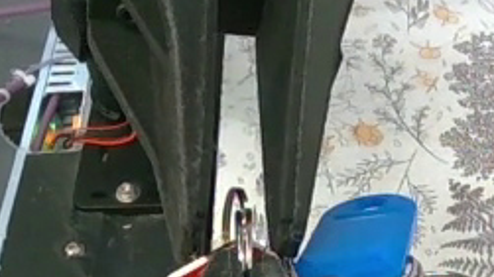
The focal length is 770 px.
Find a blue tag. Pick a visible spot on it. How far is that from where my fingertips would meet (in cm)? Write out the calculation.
Where the fingertips would meet: at (247, 274), depth ≈ 14.9 cm
Blue tag: at (359, 242), depth ≈ 14.9 cm
Forward = object depth - fingertip depth = 14.9 - 14.9 = 0.0 cm
Right of the fingertips ≈ 2.1 cm
Down from the fingertips ≈ -0.6 cm
Straight-line distance = √(forward² + right² + down²) = √(0.0² + 2.1² + (-0.6)²) = 2.2 cm
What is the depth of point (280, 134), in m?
0.16
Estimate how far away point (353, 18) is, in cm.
59.3
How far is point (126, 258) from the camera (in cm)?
46.3
